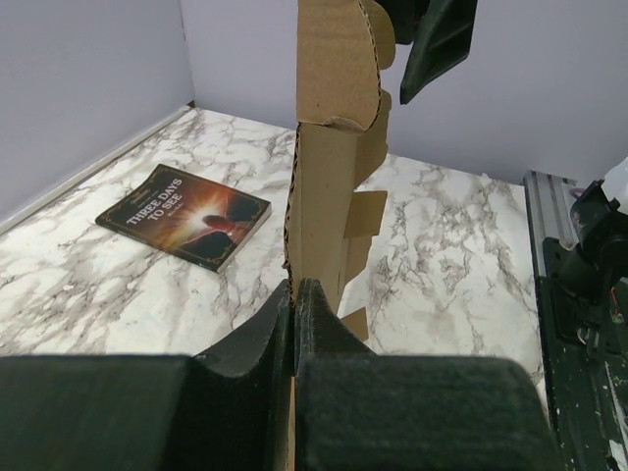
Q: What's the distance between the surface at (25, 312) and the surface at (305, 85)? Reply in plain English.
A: Measured in 3D, the distance from the surface at (25, 312) to the surface at (305, 85) is 47.5 centimetres.
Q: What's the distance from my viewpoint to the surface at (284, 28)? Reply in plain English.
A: In camera coordinates, the surface at (284, 28) has a depth of 73.3 centimetres.
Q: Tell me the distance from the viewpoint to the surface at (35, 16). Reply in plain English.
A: In this image, the depth of the surface at (35, 16) is roughly 51.8 centimetres.
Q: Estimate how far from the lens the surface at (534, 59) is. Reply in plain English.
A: The depth of the surface at (534, 59) is 63.2 centimetres.
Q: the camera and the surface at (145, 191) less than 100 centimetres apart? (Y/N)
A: Y
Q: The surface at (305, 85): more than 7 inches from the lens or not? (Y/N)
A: N
